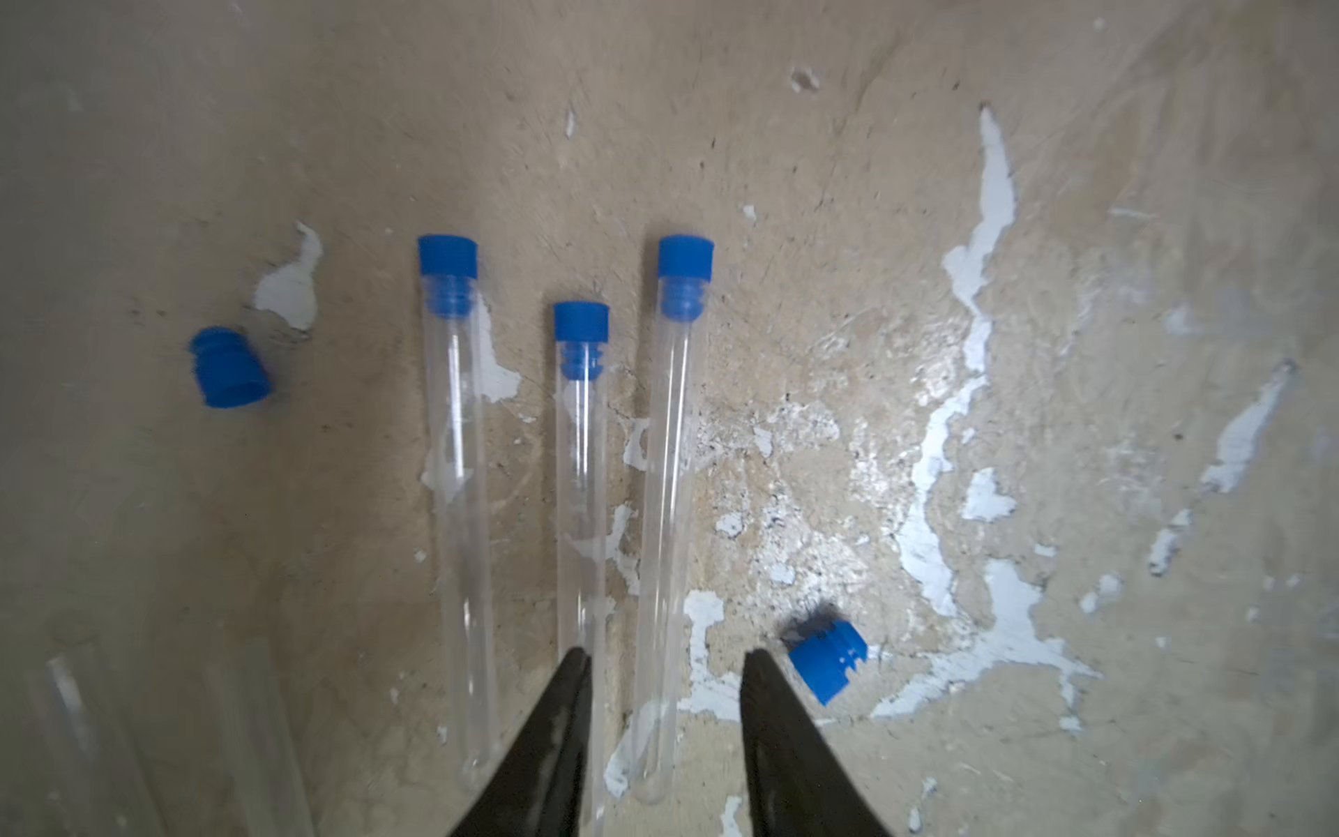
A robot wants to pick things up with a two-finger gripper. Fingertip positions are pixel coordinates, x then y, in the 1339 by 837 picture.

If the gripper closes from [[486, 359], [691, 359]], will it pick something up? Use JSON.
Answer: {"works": true}

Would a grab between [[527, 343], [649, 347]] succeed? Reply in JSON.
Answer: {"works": true}

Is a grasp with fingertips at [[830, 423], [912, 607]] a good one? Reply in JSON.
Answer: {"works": false, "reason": "misses"}

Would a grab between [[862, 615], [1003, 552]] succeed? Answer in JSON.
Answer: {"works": false, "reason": "misses"}

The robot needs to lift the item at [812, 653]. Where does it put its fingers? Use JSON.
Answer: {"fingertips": [[795, 595], [858, 697]]}

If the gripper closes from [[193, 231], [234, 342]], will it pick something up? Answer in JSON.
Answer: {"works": false, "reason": "finger_hits_object"}

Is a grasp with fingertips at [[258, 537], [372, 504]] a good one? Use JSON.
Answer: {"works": false, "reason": "misses"}

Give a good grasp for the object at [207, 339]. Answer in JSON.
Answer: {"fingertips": [[228, 310], [264, 421]]}

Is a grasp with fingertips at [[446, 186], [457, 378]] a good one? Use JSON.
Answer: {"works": true}

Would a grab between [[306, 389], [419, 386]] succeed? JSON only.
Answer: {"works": false, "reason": "misses"}

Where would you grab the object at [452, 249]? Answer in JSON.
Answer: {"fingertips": [[402, 282], [519, 284]]}

